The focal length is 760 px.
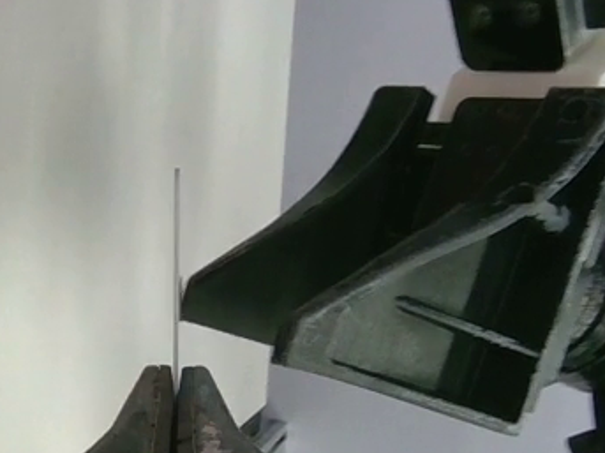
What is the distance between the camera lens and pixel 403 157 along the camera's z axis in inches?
10.27

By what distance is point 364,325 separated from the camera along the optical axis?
7.81 inches

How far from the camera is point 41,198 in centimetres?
31.4

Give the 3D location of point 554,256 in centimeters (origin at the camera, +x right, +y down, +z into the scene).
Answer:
(6.9, 0.9, 22.5)

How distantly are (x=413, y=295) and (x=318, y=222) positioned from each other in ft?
0.139

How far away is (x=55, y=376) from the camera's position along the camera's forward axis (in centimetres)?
33.2

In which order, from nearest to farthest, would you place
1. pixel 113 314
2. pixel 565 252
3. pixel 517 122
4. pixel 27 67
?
pixel 565 252 → pixel 517 122 → pixel 27 67 → pixel 113 314

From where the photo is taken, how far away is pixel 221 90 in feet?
1.731

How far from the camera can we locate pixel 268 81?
636mm

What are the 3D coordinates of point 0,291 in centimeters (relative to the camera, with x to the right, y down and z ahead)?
(-12.0, 2.6, 28.8)

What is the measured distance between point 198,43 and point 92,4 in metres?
0.138

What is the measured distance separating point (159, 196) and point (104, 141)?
7.4cm

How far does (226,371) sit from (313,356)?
413mm

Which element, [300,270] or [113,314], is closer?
[300,270]

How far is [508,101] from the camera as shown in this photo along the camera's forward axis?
0.260 metres

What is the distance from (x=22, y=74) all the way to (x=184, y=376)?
0.207 meters

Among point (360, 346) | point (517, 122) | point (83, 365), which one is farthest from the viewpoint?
point (83, 365)

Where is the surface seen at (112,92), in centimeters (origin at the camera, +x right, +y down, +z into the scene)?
(-9.5, -6.6, 37.1)

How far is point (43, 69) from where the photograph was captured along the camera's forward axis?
311 millimetres

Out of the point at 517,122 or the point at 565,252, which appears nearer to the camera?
the point at 565,252

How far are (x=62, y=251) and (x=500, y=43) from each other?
197 millimetres

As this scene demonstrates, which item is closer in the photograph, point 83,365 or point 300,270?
point 300,270

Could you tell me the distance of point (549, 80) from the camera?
10.63 inches
